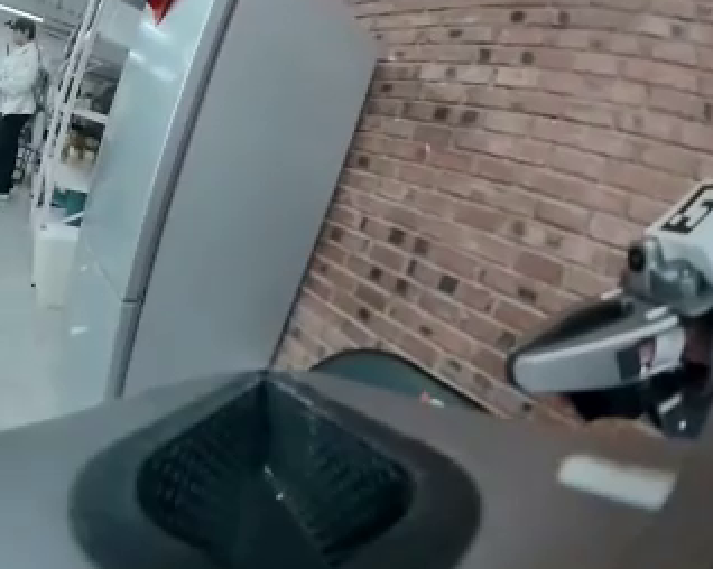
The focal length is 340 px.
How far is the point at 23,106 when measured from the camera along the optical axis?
5.269ft

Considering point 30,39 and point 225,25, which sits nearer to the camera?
point 225,25

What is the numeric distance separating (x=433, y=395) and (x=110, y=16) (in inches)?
81.95

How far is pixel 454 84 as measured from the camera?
0.822 m

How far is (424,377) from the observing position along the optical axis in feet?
2.025

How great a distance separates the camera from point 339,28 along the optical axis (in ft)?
2.335

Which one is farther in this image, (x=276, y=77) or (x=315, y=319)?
(x=315, y=319)

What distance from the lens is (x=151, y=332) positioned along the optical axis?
2.245ft

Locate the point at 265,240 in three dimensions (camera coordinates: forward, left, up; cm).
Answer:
(83.8, 22.8, 10.8)

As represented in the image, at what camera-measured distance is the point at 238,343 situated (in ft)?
3.096

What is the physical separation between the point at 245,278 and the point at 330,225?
34.0cm

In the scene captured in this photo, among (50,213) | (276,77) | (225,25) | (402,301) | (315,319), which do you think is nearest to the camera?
(225,25)

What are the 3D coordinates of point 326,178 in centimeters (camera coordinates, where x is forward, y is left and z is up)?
(91.7, 7.6, 29.5)

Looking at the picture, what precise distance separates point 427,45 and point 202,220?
80.3 centimetres

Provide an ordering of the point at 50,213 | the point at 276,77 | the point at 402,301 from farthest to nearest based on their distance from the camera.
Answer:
1. the point at 50,213
2. the point at 402,301
3. the point at 276,77

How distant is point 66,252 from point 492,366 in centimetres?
169.4

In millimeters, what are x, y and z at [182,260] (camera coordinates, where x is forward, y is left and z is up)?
(665, 369, 40)

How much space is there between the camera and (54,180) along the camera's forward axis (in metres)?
1.313

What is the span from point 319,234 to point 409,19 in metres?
0.743

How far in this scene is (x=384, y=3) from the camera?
90.5 centimetres

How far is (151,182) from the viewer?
20.60 inches

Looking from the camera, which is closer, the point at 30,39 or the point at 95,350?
the point at 95,350

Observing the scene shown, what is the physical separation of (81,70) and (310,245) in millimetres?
1459
